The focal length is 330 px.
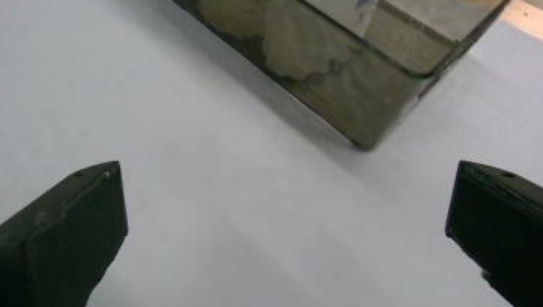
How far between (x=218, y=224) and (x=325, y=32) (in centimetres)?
12.4

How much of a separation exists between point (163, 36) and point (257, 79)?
0.289 ft

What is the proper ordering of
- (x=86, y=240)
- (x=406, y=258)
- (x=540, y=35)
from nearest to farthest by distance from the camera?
(x=86, y=240)
(x=406, y=258)
(x=540, y=35)

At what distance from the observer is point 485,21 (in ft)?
0.598

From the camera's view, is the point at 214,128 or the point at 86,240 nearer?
the point at 86,240

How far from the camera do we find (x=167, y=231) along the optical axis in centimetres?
18.8

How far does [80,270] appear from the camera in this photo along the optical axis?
68mm

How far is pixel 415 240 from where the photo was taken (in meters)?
0.199

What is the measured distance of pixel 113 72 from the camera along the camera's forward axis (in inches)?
9.45

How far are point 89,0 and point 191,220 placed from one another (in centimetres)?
22.3

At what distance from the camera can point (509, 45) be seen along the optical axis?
289 mm

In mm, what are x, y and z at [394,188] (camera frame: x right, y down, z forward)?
(79, 23, 214)

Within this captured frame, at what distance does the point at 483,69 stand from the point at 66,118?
321 mm

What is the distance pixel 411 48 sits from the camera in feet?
0.911

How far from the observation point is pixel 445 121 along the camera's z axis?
0.800ft

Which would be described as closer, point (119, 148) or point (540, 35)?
point (119, 148)

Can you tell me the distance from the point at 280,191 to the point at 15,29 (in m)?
0.252

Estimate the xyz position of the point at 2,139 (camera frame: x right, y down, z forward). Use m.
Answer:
(-0.178, -0.009, 0.207)

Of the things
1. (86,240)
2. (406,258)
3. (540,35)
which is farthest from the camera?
(540,35)

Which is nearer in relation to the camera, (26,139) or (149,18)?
(26,139)

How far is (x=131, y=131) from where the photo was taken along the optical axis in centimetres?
21.7

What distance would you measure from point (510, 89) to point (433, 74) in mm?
150

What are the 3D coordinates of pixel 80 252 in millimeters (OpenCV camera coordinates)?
(-41, 21, 68)
